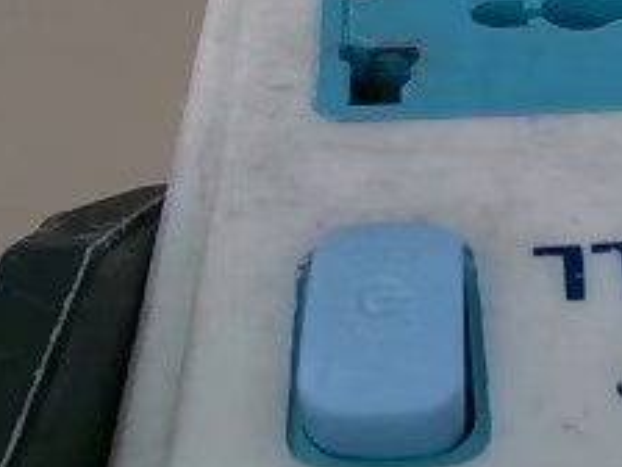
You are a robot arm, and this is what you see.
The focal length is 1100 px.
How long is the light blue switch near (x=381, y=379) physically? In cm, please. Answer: 1.6
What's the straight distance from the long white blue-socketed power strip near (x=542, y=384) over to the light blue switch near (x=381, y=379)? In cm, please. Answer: 1.1
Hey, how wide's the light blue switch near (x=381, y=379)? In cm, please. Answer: 1.0
